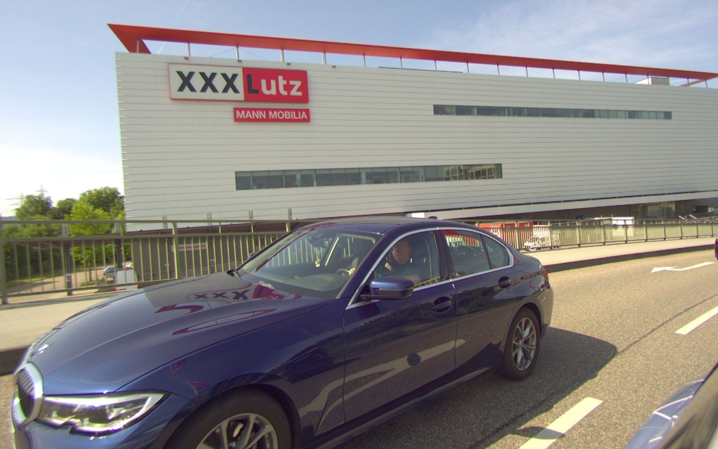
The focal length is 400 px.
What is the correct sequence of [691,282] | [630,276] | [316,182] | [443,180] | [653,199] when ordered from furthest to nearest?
[653,199], [443,180], [316,182], [630,276], [691,282]

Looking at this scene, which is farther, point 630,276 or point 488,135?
point 488,135

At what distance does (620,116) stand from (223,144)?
73.0m

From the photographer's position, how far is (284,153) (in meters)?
54.7

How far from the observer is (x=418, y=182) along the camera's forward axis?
204ft

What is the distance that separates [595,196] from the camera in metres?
75.4

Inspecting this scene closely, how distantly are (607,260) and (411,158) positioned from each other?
164ft

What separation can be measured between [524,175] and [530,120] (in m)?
9.25

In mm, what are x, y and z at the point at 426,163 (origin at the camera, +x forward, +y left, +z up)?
(62548, -10387, 9122)

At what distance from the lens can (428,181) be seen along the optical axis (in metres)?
62.6

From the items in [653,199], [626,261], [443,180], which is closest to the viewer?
[626,261]

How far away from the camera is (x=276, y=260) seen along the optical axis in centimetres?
372

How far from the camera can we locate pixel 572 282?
9063 mm

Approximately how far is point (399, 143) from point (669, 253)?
4708 centimetres

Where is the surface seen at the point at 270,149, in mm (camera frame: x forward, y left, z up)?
(53936, 12198, 9847)

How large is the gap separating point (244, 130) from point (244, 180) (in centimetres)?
653

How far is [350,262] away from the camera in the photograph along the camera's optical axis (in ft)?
14.2

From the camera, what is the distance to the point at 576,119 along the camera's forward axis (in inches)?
2897

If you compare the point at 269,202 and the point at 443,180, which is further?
the point at 443,180

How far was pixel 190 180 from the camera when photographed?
5035cm

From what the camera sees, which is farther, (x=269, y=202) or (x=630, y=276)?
(x=269, y=202)

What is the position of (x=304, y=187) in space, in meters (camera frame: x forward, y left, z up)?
(55.62, 7.74, 4.96)

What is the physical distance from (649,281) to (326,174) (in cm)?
4966
